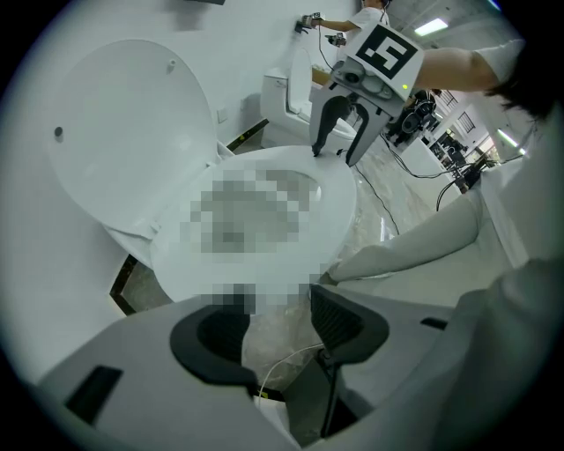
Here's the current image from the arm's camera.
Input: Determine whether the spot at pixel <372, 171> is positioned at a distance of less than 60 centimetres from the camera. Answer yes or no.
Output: No
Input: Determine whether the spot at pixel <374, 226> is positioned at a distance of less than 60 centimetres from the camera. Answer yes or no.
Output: No
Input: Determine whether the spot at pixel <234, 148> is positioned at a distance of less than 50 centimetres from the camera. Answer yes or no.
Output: No
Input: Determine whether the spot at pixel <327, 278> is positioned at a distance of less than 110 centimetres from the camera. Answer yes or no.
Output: Yes
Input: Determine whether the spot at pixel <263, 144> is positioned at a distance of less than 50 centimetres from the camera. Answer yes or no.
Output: No
